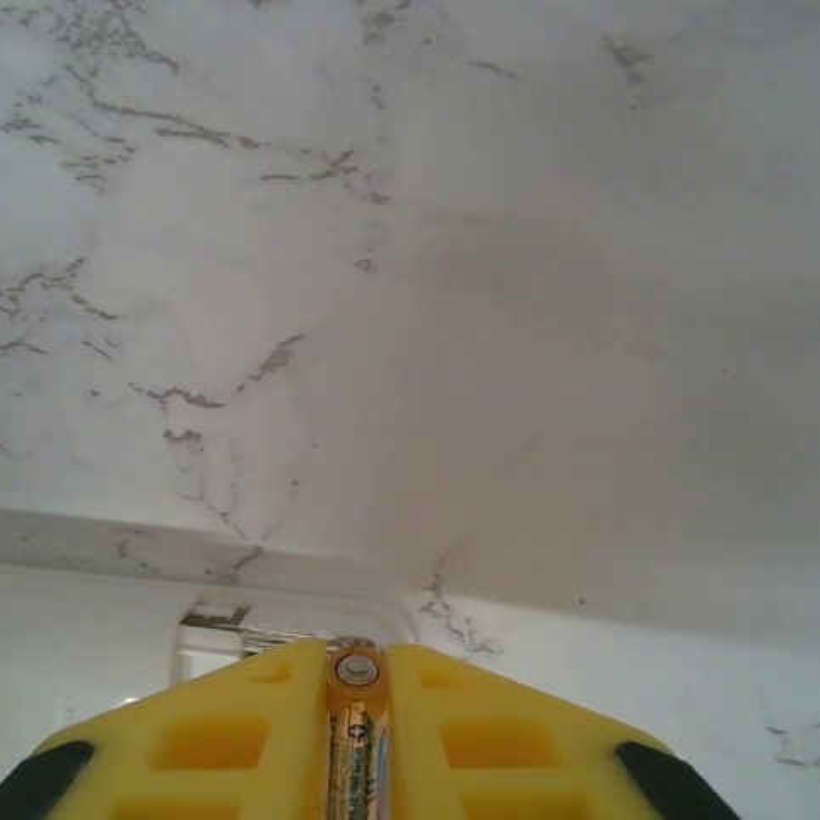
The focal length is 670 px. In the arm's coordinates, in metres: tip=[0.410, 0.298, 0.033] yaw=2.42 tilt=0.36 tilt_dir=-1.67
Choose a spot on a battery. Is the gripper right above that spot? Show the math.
Battery: at (357, 738)
Where the gripper would land: (376, 631)
Gap right in the picture: about -0.001 m
Gap up in the picture: about -0.008 m
Picture right, in the arm's axes = (cos(yaw), sin(yaw)) = (cos(2.42), sin(2.42)) = (-0.751, 0.661)
Picture up, in the arm's axes = (-sin(yaw), cos(yaw)) = (-0.661, -0.751)
Move = gap right * picture right + gap up * picture up = -0.001 * (-0.751, 0.661) + (-0.008) * (-0.661, -0.751) = (0.006, 0.005) m
Goal = tip + move = (0.410, 0.298) + (0.006, 0.005) = (0.416, 0.303) m
Distance to move = sqrt(0.006^2 + 0.005^2) = 0.008 m
Lined up (within 0.02 m)? 0.008 < 0.02, so yes
